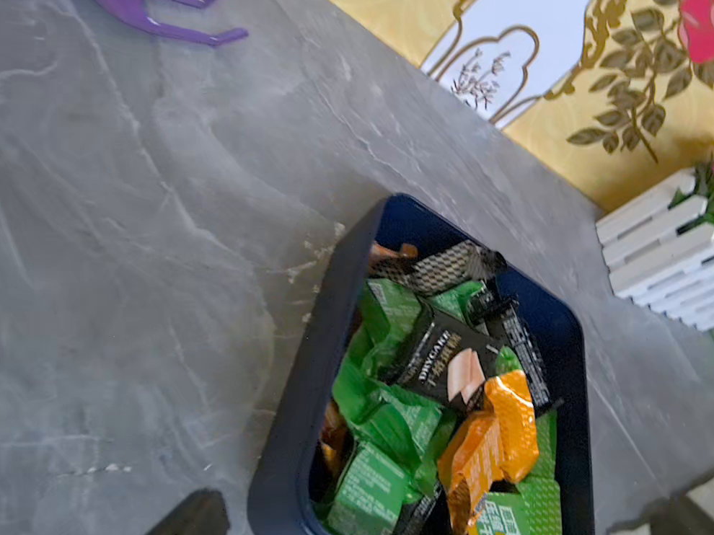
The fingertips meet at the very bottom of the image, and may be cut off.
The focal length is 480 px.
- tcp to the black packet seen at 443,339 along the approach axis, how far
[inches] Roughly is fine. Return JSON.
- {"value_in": 6}
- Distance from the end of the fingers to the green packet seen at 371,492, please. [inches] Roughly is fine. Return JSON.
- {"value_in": 6}
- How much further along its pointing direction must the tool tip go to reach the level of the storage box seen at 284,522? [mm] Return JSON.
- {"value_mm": 69}
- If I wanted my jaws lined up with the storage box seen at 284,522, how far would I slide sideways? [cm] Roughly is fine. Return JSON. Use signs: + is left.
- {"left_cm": 6}
